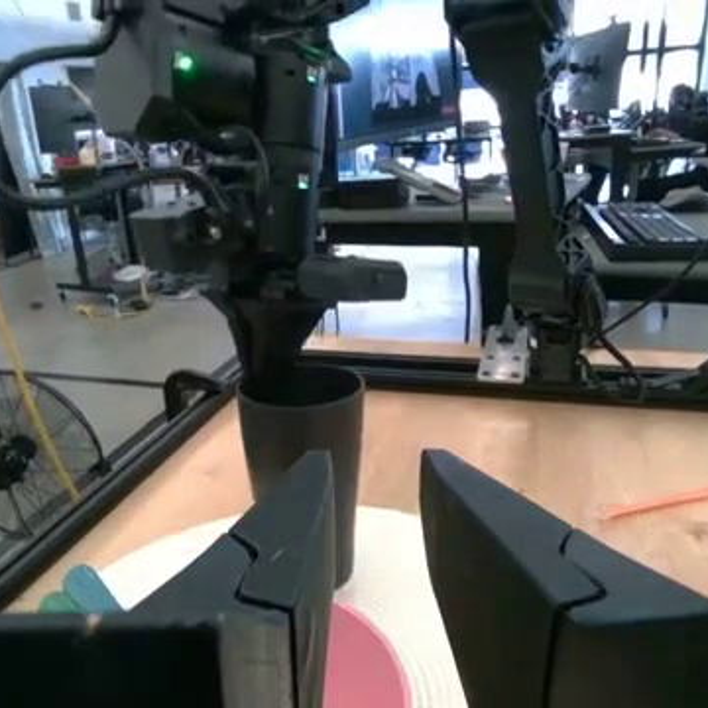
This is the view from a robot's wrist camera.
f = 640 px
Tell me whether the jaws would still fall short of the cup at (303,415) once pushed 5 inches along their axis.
yep
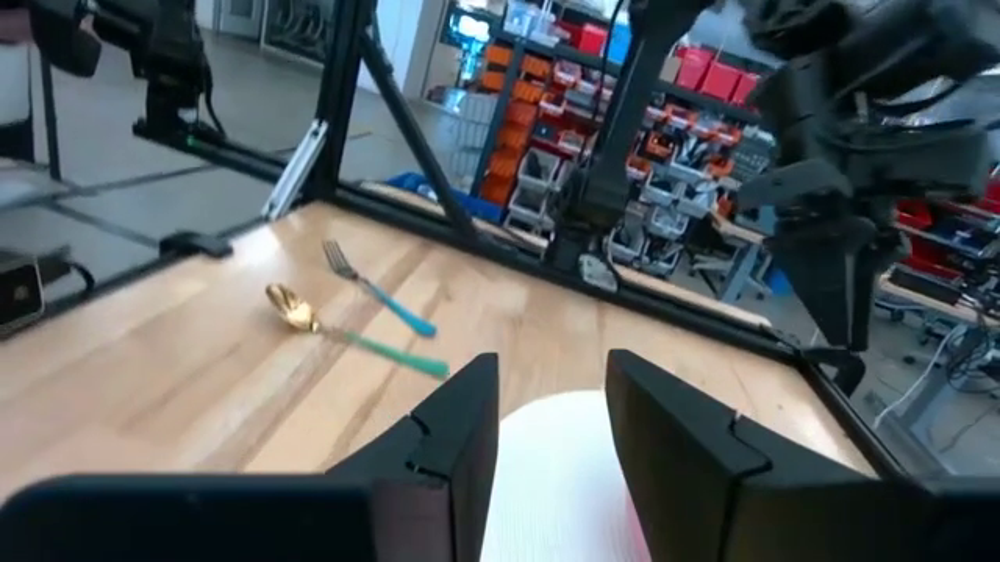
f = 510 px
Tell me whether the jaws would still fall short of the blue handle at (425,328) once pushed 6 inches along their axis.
yep
